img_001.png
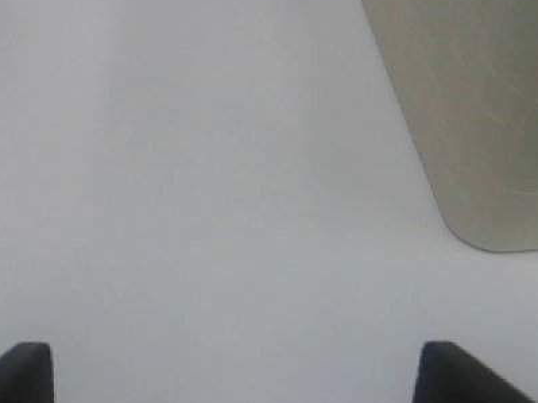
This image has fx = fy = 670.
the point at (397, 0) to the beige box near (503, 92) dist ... 17.5 cm.
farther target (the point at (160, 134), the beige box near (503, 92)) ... The point at (160, 134).
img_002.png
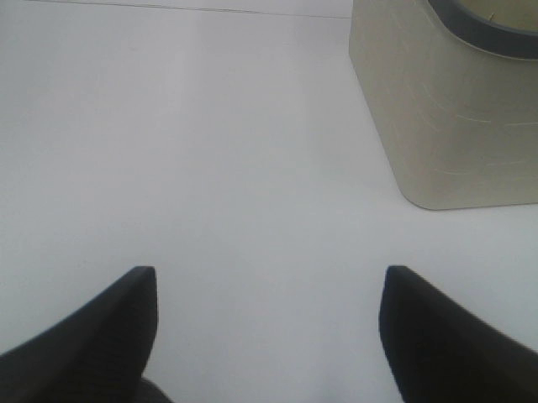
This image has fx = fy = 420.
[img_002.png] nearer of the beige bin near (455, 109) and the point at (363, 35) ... The beige bin near (455, 109).
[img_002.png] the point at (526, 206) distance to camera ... 43.8 cm.
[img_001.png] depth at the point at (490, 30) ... 34.0 cm.
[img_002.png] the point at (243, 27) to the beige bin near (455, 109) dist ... 41.8 cm.
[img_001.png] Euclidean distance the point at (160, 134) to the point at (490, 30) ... 24.9 cm.
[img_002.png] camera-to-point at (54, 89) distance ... 55.3 cm.
